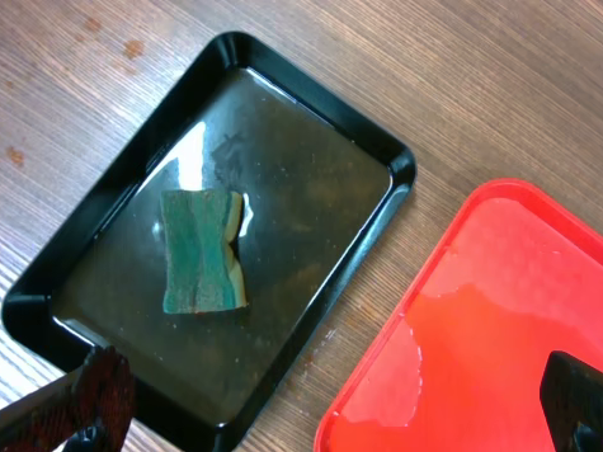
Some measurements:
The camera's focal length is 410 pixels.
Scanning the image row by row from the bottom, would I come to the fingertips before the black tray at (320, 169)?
yes
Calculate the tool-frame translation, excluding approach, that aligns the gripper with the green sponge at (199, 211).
0.100 metres to the left, then 0.049 metres down
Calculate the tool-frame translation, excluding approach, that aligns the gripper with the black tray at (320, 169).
0.014 metres to the left, then 0.035 metres down
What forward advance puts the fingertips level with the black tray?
~0.261 metres
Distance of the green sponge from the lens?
~0.303 metres
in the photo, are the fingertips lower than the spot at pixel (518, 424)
no
